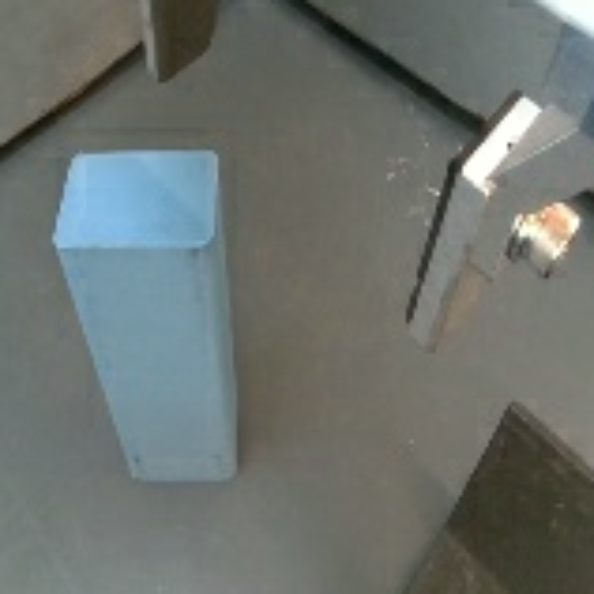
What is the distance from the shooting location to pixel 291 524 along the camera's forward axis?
0.21 meters

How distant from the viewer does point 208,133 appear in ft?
1.02

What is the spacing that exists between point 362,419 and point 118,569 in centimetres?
10.0

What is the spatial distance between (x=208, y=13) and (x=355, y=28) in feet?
0.63

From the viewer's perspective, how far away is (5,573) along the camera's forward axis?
20.2 centimetres

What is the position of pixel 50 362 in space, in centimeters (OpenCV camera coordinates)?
(-10.4, 2.1, 24.2)

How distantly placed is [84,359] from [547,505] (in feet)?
0.59

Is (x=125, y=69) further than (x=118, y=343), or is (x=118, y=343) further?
(x=125, y=69)

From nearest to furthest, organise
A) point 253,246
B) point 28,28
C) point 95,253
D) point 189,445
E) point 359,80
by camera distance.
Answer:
point 95,253, point 189,445, point 253,246, point 28,28, point 359,80

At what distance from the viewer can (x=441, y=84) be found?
1.041 feet

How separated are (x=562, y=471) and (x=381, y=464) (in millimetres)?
63

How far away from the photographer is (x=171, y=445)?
20.4 centimetres

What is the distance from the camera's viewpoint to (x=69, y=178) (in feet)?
0.50

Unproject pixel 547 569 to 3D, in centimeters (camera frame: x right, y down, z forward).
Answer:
(7.9, 6.5, 19.3)

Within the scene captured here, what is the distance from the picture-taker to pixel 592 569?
18.7 centimetres

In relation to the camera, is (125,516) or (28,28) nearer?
(125,516)

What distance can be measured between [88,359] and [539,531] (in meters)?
0.18

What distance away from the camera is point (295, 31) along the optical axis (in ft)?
1.16

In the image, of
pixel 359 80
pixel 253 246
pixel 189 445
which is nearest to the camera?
pixel 189 445

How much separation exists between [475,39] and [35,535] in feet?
0.88

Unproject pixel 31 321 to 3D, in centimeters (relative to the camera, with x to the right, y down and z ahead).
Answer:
(-11.7, 0.8, 25.2)

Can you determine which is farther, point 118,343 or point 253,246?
point 253,246

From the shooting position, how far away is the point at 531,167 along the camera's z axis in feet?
0.34
